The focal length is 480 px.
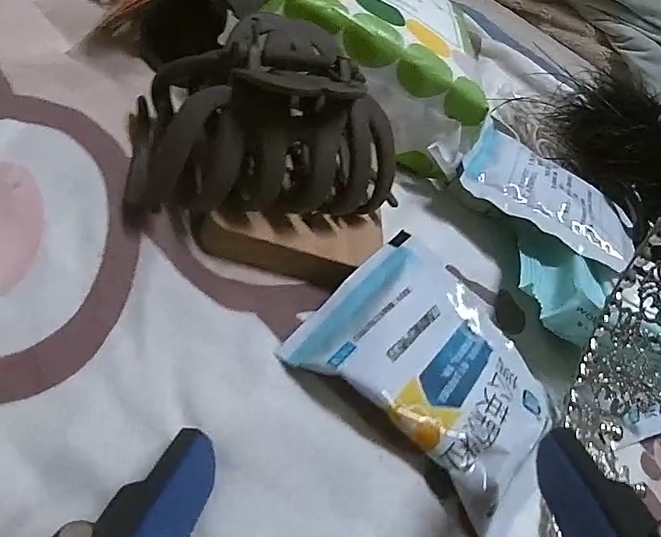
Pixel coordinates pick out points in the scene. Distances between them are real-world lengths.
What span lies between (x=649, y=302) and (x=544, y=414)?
6.1cm

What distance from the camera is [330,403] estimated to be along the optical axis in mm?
133

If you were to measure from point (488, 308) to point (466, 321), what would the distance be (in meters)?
0.027

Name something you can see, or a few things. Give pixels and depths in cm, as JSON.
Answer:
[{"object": "wooden comb", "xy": [293, 241], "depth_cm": 15.3}, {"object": "teal pack", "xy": [580, 282], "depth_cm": 16.8}, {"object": "silver tiara", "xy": [635, 336], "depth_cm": 15.6}, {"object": "green-dotted pack", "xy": [386, 24], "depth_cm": 18.4}]

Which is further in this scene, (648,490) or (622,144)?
(622,144)

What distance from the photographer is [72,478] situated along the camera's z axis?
9.3 centimetres

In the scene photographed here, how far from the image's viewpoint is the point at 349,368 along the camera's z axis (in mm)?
130

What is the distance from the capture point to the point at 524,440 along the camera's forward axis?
14.0cm

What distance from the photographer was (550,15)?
0.543 meters

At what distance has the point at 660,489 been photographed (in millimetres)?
151

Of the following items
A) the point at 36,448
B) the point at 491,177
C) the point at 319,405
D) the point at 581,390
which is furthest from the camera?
the point at 491,177

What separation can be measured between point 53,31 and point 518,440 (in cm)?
24.9

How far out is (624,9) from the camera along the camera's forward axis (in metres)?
0.494

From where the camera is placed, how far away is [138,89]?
0.576 feet

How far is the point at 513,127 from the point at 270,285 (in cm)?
19.6

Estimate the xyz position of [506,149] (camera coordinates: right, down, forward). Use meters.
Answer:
(0.083, -0.059, 0.216)

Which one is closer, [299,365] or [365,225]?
[299,365]

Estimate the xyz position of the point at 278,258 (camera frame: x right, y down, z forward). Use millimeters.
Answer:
(-17, -3, 153)
